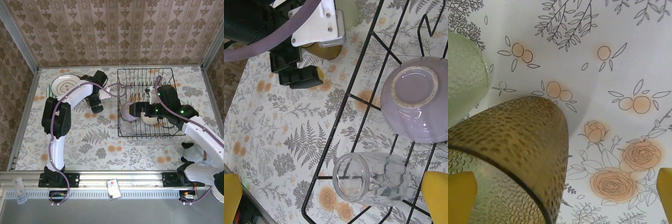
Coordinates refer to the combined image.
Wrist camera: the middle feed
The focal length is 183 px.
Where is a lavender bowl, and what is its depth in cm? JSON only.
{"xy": [428, 102], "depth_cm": 19.0}
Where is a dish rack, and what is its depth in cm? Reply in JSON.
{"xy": [369, 104], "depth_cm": 25.6}
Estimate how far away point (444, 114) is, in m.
0.192
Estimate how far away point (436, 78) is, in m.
0.191
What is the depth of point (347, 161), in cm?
22.1
